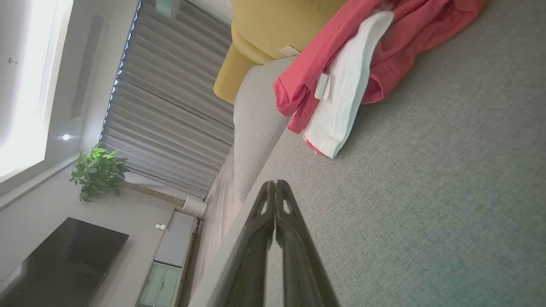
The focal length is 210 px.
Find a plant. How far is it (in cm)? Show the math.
Position in the image: (98, 170)
Endpoints: (89, 202), (106, 150)
Span in pixels = √((106 - 89)² + (202 - 150)²) = 55 px
Physical span ≈ 79.8 cm
Depth = focal length · physical span / span in pixels = 210 · 79.8 / 55 = 304.7 cm
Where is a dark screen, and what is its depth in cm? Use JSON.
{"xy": [55, 260], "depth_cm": 197.6}
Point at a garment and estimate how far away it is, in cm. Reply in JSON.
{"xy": [354, 68], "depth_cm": 17.3}
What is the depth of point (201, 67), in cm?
335.9
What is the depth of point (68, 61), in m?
2.522
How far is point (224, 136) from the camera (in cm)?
388.7
